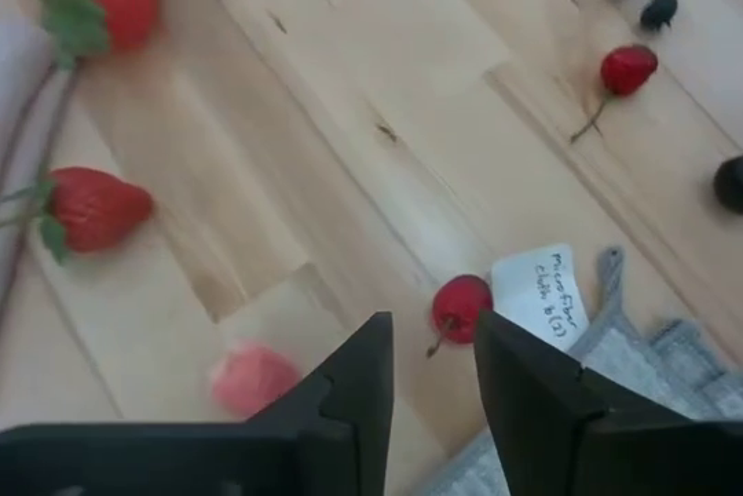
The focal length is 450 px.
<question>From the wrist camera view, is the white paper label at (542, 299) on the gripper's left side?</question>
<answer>nope</answer>
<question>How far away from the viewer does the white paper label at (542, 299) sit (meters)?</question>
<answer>Its depth is about 0.173 m.</answer>
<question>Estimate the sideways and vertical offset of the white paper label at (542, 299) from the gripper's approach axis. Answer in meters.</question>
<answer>Move the gripper 0.048 m right and 0.023 m down.</answer>
